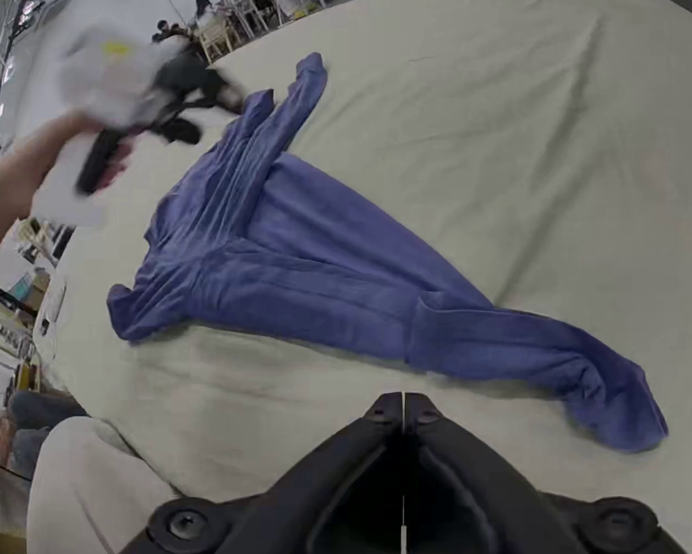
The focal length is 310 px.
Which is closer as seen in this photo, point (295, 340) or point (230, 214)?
point (295, 340)

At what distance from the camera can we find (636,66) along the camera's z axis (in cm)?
22.0

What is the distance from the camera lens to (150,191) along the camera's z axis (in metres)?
0.599

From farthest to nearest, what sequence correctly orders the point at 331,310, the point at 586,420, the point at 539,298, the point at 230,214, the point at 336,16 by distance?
the point at 336,16 → the point at 230,214 → the point at 331,310 → the point at 539,298 → the point at 586,420

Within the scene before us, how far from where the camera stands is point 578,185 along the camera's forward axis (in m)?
0.199

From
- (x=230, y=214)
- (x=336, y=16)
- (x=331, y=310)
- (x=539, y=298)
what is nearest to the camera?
(x=539, y=298)

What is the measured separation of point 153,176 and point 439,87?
0.660 metres

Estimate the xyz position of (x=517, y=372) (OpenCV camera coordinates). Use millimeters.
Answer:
(102, 60, 165)

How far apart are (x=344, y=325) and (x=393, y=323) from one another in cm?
3.8

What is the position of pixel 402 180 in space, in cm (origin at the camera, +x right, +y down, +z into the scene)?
(5.2, -9.1, 28.1)

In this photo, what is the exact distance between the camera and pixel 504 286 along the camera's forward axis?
19.3 centimetres

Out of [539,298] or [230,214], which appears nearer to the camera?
[539,298]

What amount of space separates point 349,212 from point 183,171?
44.5 cm

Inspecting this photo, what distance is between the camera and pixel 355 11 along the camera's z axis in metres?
0.767

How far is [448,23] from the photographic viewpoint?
1.482 feet

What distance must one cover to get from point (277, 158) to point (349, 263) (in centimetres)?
21.4

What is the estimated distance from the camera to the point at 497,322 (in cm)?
18.0

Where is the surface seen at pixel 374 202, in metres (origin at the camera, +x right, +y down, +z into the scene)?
(0.026, -0.069, 0.281)

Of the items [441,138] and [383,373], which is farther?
[441,138]

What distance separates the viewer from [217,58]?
4.402 metres

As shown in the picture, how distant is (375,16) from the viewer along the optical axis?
636mm

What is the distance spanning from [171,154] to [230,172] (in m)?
0.388

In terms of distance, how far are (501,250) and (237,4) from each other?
5.841 metres
